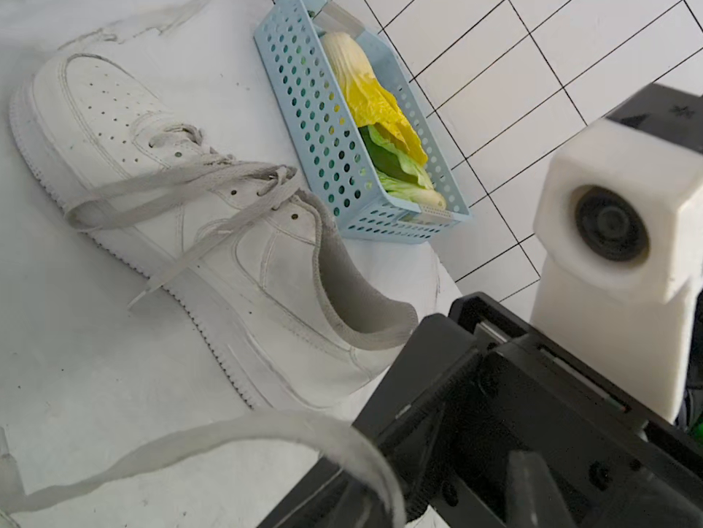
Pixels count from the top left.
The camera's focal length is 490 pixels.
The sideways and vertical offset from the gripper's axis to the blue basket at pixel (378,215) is 4.0 centimeters to the left and 13.7 centimeters down.
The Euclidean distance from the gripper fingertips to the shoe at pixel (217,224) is 22.7 centimeters.
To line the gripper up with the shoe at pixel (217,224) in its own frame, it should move 11.7 centimeters to the left and 4.8 centimeters down.
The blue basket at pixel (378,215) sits 48.9 centimeters from the camera.
